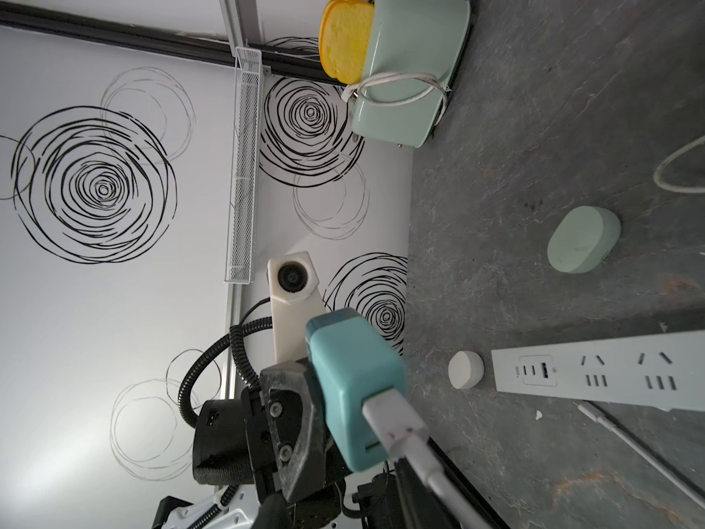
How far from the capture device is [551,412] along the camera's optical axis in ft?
0.964

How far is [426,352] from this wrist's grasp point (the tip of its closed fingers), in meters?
0.482

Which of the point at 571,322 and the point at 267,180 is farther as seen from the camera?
the point at 267,180

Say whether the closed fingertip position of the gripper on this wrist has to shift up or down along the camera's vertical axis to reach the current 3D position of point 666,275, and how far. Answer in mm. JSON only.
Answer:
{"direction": "up", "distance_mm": 42}

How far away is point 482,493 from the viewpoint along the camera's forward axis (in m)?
0.355

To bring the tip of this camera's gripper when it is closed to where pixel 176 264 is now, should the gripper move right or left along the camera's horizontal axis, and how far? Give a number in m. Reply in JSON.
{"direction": "left", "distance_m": 0.392}

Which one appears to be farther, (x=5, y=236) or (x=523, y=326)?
(x=5, y=236)

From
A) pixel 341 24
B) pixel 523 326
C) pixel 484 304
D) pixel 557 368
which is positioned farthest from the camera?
pixel 341 24

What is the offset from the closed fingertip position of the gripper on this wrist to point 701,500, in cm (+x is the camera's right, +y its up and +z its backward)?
(22.5, -9.1, -9.8)

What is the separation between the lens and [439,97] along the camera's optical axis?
0.554 meters

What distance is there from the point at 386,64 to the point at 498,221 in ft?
1.037

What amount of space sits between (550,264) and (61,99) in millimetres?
942

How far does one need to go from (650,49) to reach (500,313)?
0.919ft

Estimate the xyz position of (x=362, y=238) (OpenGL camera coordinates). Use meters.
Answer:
(0.027, 0.064, -0.773)

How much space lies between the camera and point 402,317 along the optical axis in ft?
2.575

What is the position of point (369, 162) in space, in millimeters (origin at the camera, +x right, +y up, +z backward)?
(44, 254, -787)

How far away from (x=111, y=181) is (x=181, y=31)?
1.159 feet

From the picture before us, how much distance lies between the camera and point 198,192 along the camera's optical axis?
0.675m

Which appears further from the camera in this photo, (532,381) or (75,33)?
(75,33)

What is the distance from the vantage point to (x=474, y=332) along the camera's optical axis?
430 millimetres

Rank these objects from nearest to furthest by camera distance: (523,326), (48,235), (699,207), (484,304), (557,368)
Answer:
(699,207), (557,368), (523,326), (484,304), (48,235)

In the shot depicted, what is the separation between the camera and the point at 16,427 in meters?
0.579

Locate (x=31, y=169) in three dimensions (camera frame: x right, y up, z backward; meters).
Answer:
(-0.660, 0.181, -0.599)

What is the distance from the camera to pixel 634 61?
0.924 ft

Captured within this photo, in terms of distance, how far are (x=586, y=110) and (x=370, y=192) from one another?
1.657 feet

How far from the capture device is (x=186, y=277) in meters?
0.660

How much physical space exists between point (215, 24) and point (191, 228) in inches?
16.54
